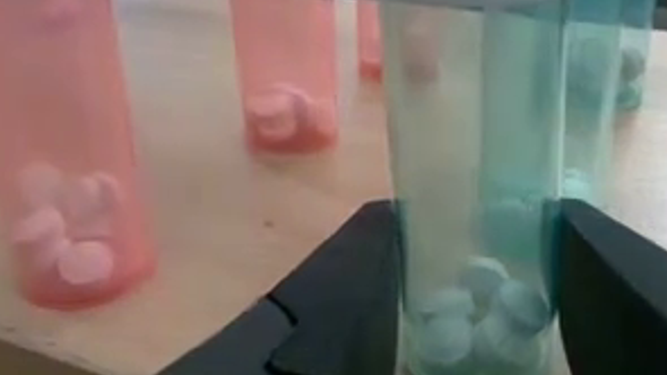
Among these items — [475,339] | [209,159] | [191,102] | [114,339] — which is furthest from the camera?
[191,102]

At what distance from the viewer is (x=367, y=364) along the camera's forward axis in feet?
0.251

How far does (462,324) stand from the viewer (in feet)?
0.324

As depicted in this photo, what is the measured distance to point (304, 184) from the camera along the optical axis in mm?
161

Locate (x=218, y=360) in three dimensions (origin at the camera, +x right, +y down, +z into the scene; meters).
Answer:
(-0.009, 0.014, 0.065)

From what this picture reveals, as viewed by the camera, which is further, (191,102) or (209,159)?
(191,102)

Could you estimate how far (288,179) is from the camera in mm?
164

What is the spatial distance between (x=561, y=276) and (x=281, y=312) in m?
0.042

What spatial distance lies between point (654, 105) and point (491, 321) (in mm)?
117

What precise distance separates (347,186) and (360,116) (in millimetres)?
36

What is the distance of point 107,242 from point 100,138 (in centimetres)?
1.9

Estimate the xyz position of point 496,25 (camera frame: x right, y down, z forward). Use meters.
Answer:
(0.018, -0.018, 0.078)

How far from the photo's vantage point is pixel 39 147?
11.8 cm

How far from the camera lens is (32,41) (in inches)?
4.22

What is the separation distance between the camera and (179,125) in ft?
0.629

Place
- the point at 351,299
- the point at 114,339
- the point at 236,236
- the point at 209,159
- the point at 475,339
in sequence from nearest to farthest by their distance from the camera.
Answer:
the point at 351,299 < the point at 475,339 < the point at 114,339 < the point at 236,236 < the point at 209,159

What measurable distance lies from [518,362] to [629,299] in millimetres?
29

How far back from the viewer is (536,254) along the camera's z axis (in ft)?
0.314

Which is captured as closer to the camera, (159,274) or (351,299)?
(351,299)

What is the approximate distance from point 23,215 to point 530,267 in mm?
81

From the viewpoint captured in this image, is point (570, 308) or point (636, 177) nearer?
point (570, 308)

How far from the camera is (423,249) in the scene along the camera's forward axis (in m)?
0.097

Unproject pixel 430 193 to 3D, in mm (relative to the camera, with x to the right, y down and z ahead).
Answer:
(12, 1, 92)
